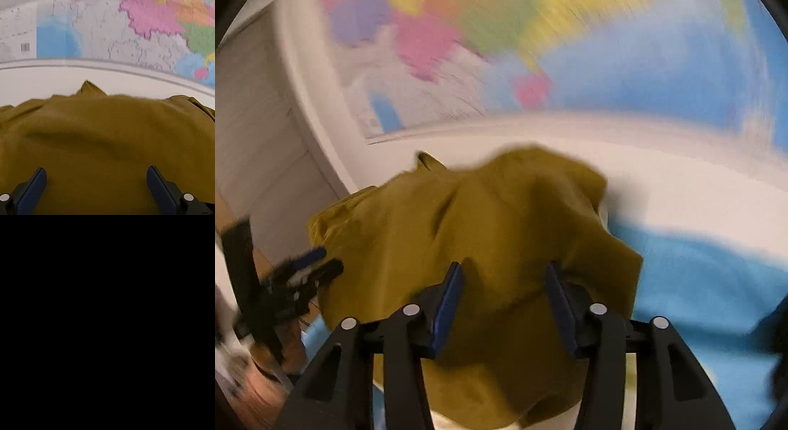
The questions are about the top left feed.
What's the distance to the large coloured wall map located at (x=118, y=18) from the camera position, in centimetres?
Estimated at 22.8 centimetres.
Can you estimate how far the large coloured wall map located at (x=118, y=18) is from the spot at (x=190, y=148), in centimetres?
24.0 centimetres or so.
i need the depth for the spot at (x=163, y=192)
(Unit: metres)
Roughly 0.078 metres from the viewpoint.
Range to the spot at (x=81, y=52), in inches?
It's 10.5 inches away.
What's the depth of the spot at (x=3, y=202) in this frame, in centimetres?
Looks like 5.0 centimetres.
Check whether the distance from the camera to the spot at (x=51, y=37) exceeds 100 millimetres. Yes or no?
yes
